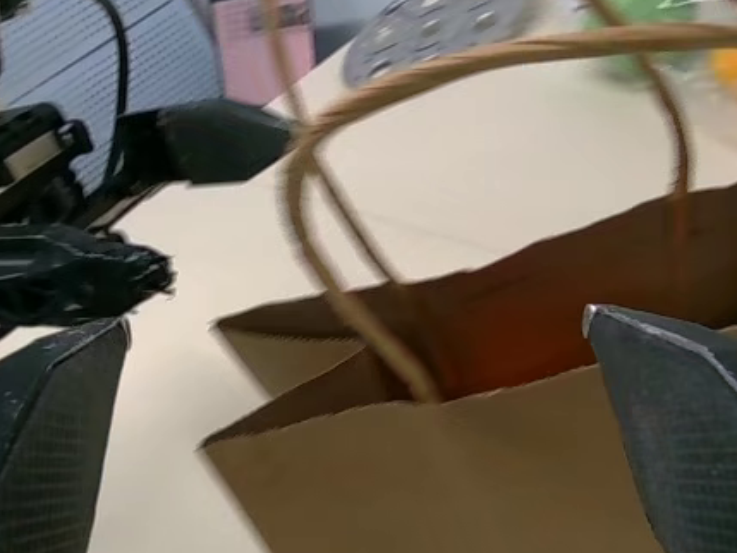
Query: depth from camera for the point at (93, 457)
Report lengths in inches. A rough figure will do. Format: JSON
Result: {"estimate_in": 3}
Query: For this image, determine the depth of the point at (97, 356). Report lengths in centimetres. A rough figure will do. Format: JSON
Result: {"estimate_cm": 9}
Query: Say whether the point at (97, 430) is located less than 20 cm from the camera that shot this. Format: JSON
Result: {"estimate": true}
